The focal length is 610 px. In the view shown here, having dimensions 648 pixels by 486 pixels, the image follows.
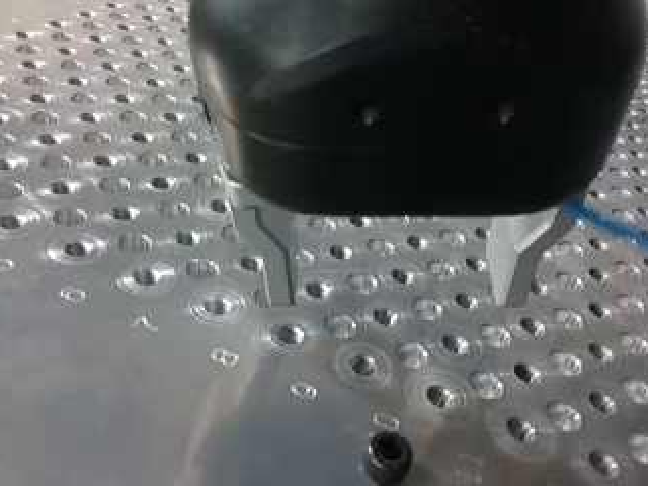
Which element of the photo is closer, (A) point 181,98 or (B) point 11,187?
(B) point 11,187

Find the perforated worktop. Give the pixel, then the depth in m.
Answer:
(67, 244), 0.165 m

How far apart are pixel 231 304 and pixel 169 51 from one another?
16.3 centimetres

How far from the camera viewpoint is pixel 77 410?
0.126 metres

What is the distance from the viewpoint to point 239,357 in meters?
0.145

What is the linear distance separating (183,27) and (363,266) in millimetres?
185

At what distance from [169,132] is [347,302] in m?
0.099

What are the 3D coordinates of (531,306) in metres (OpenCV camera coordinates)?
(0.063, 0.019, 0.183)

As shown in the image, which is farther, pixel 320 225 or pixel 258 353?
pixel 320 225

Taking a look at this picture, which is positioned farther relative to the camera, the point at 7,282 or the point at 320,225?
the point at 320,225

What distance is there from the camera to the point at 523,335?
17.2 centimetres

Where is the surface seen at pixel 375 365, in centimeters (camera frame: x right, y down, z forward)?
(1.3, 3.0, 15.2)

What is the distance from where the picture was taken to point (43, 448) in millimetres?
118

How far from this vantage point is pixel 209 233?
18.1 centimetres

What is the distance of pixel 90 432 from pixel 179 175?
99 millimetres

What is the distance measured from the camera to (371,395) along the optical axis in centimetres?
14.3

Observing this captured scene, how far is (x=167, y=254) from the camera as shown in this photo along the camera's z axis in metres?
0.170

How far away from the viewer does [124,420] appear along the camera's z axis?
0.414ft
